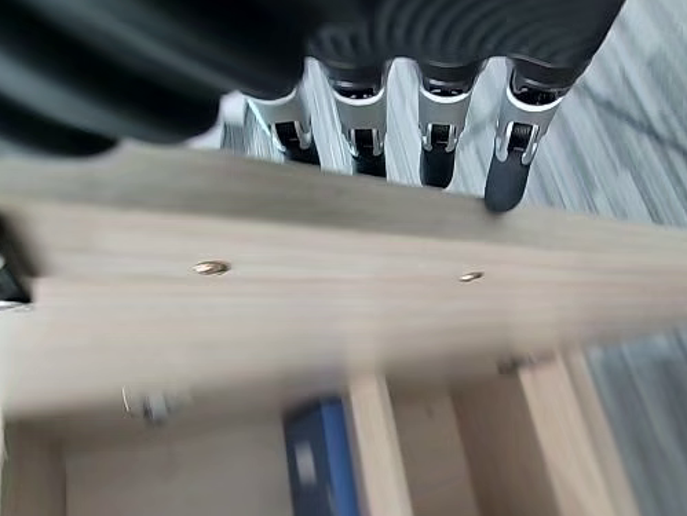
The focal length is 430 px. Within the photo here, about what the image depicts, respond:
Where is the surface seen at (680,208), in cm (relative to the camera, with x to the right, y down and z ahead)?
(50.1, -7.3, 63.9)

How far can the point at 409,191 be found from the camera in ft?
0.45

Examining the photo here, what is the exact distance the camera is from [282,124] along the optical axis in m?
0.19

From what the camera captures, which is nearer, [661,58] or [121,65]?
[121,65]

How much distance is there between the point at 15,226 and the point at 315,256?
7.3cm

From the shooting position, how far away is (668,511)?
606mm

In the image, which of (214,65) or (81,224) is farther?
(81,224)

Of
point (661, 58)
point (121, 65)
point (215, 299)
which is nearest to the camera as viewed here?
point (121, 65)

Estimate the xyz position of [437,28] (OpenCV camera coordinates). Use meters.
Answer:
(0.013, -0.032, 0.062)

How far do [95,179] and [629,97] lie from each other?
84.8cm

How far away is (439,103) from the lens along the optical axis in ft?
0.53

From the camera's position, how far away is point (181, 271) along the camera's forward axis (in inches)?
5.06

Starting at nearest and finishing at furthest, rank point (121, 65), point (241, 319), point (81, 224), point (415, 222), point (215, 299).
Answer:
1. point (121, 65)
2. point (81, 224)
3. point (415, 222)
4. point (215, 299)
5. point (241, 319)

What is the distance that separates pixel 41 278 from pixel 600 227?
0.636 feet

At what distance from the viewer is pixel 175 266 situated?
0.12m

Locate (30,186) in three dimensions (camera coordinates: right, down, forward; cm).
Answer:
(-6.0, -1.4, 8.6)

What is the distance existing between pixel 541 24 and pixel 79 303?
0.473 feet

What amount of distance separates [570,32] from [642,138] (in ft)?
2.58

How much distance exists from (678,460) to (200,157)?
0.79 m

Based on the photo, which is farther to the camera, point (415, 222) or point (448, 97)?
point (448, 97)

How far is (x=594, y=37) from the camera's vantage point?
0.229ft

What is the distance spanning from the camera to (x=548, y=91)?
0.12 meters

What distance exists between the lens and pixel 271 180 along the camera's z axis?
111mm
